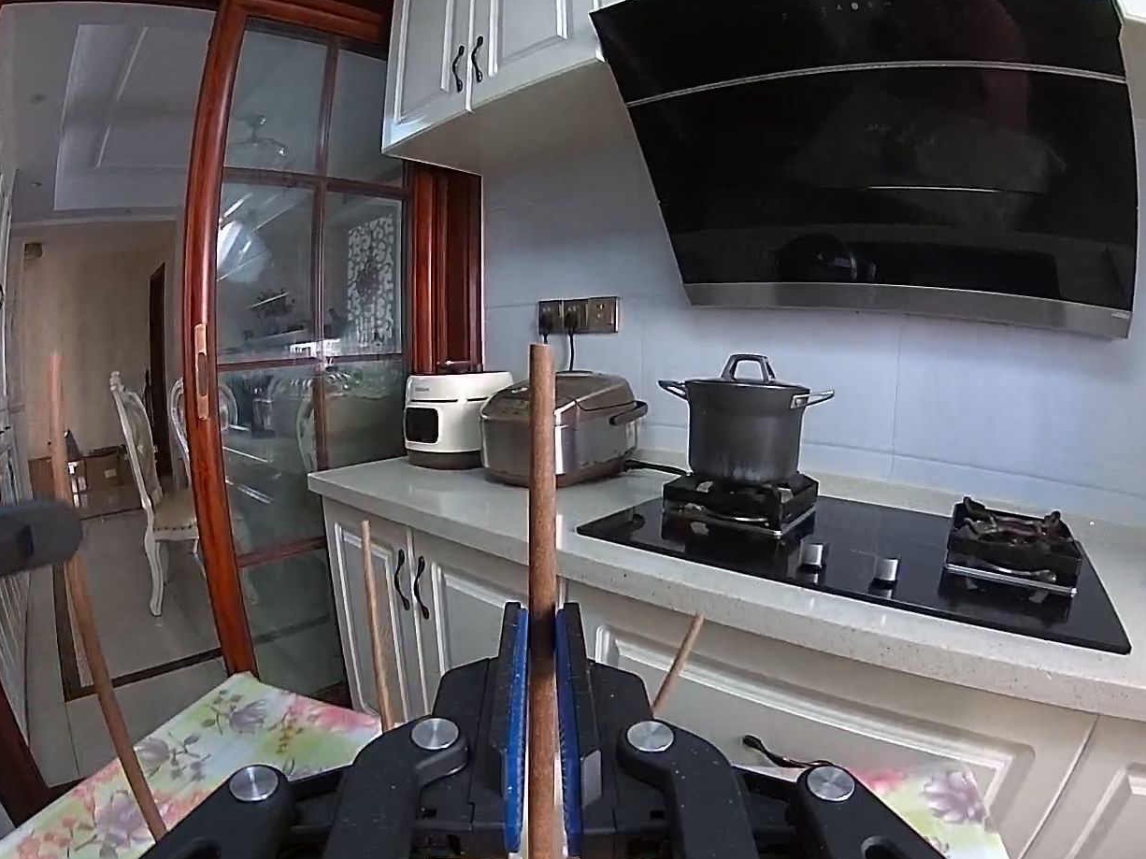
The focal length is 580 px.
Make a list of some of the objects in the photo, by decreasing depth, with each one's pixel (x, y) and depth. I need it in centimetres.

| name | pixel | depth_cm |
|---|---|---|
| white dining chair | [170, 516] | 225.2 |
| silver rice cooker | [441, 420] | 130.8 |
| silver rice cooker | [598, 415] | 115.4 |
| black cooking pot | [741, 431] | 83.8 |
| black gas stove | [1016, 573] | 57.2 |

